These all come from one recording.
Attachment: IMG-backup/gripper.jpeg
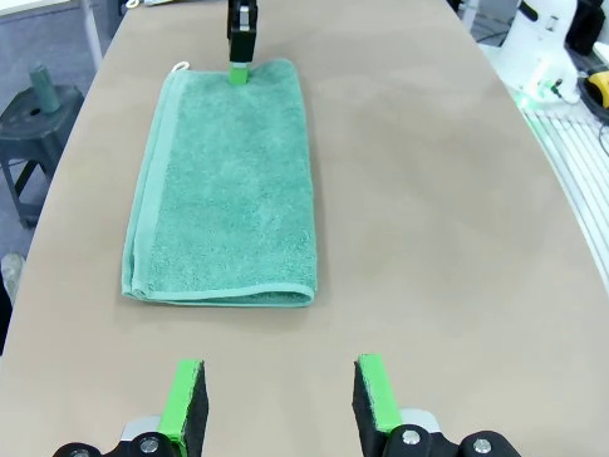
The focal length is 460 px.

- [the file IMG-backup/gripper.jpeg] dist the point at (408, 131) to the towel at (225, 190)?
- 239 mm
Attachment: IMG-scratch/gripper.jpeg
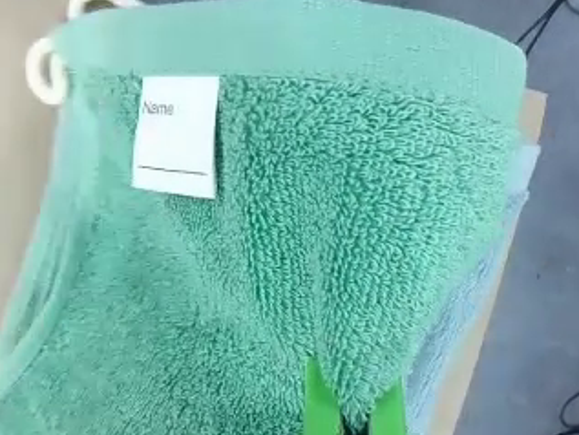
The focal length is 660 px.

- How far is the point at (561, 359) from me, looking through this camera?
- 1378 mm
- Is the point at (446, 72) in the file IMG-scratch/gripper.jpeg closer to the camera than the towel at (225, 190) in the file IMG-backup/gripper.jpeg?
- yes
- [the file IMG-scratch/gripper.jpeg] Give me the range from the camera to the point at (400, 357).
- 132 mm
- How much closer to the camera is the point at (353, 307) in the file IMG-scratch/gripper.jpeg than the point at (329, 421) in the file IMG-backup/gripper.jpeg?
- 189 mm
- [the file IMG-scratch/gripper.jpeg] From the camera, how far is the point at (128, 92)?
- 166 mm
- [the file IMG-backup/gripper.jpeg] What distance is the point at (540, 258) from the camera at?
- 438 mm
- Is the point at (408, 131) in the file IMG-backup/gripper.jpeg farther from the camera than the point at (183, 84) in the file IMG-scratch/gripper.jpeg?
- yes
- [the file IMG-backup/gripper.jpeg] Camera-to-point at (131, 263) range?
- 386 mm
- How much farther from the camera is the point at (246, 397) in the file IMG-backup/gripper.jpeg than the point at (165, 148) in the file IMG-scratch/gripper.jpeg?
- 173 mm
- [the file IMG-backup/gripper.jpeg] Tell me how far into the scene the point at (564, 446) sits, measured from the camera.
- 317 mm
